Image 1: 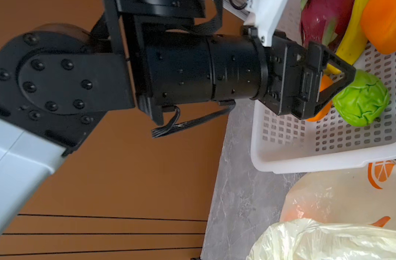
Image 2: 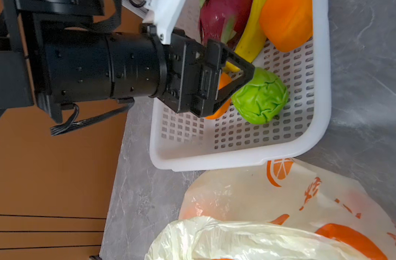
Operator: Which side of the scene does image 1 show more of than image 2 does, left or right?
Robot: left
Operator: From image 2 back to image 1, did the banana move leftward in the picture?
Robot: no
